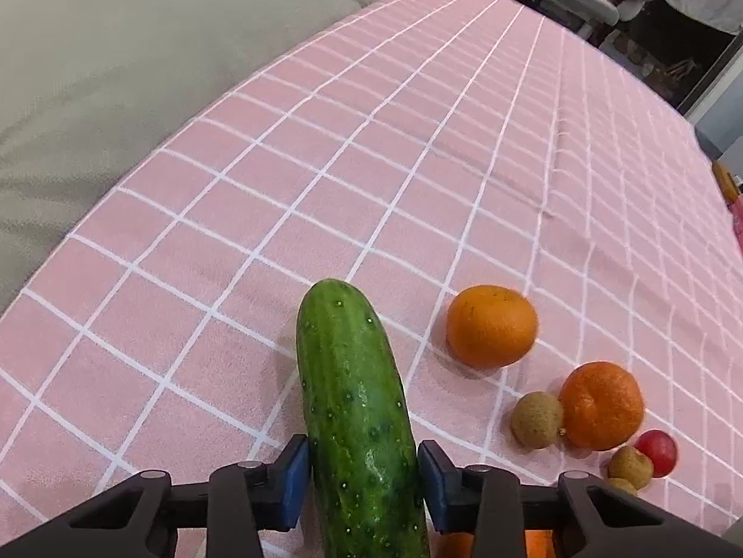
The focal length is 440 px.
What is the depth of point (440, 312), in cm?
23.0
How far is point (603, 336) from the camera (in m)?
0.265
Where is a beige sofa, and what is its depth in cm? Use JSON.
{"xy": [40, 76], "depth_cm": 22.9}
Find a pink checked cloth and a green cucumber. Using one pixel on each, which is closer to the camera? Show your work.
Pink checked cloth: at (427, 153), depth: about 29.4 cm
Green cucumber: at (358, 421), depth: about 14.4 cm
Depths: 14.4 < 29.4
Answer: green cucumber
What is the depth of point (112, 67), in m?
0.253
